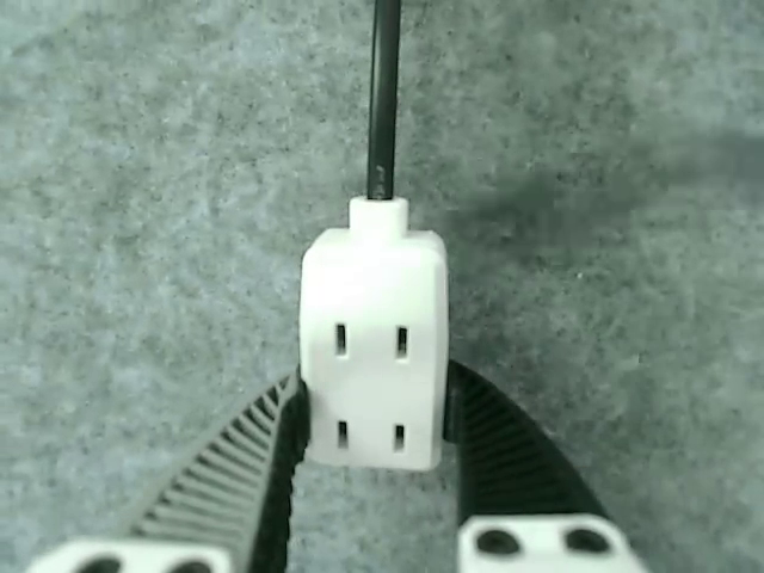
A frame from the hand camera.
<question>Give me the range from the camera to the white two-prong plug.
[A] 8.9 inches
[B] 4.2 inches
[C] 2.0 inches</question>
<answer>[B] 4.2 inches</answer>
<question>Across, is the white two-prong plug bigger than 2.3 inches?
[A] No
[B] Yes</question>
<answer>[A] No</answer>
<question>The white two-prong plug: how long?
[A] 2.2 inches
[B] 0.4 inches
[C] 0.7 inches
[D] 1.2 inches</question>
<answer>[A] 2.2 inches</answer>
